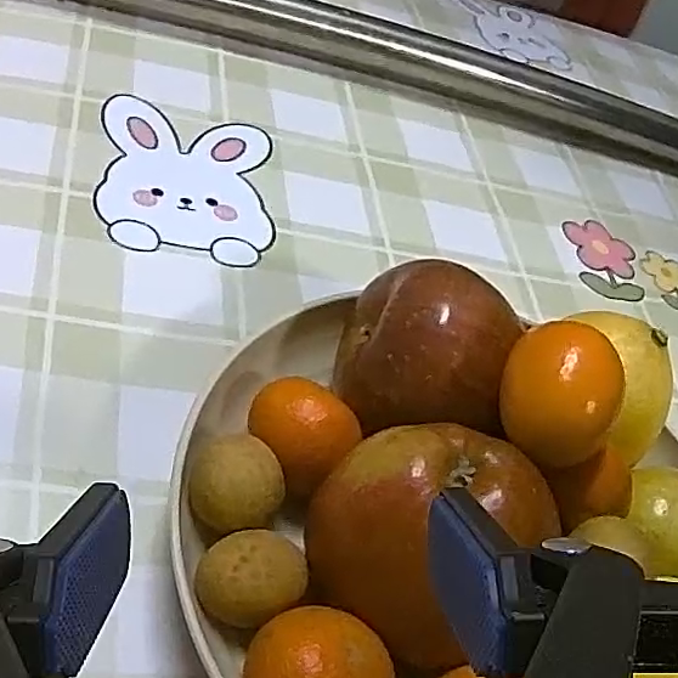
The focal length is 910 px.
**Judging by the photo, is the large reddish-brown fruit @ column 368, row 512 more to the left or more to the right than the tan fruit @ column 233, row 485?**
right

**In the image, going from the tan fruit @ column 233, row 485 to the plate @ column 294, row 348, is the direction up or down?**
up

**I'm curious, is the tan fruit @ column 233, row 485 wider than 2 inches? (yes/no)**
no

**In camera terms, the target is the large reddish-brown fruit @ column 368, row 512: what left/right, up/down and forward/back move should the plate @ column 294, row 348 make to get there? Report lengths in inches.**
0.6 inches right, 1.3 inches down, 2.7 inches back

